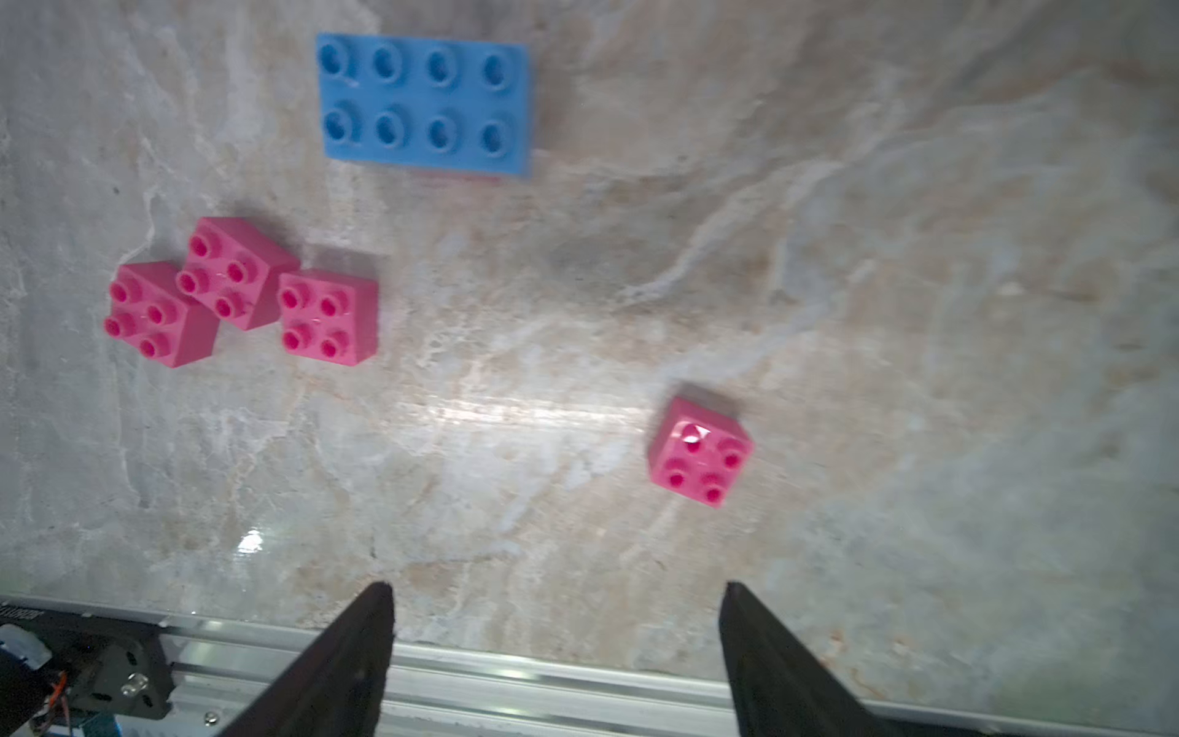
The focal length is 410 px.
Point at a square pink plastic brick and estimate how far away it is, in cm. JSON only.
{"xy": [702, 446], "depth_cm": 16.4}
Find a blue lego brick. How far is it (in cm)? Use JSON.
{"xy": [419, 101], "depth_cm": 12.4}
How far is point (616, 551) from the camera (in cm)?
20.9
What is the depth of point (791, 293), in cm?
16.5
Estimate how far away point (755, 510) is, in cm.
19.5
